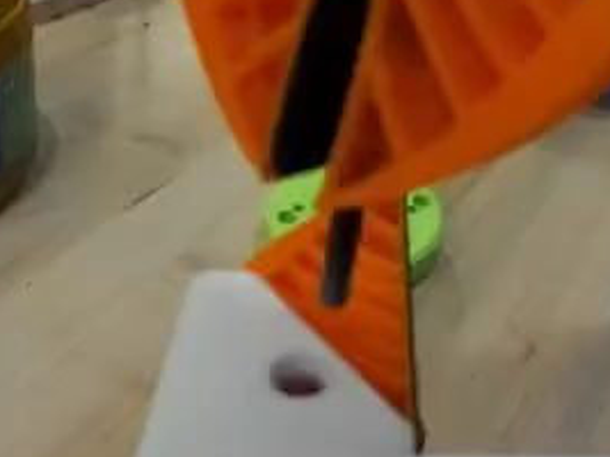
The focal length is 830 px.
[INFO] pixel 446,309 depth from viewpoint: 39.0 cm
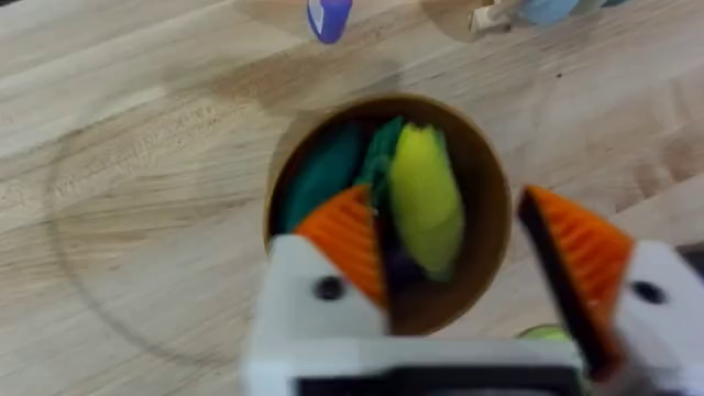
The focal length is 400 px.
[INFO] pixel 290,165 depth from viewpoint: 22.0 cm
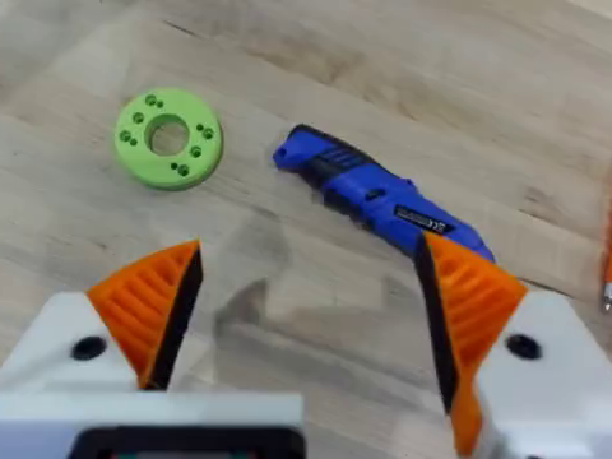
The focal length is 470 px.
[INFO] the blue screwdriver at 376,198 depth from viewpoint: 37.6 cm
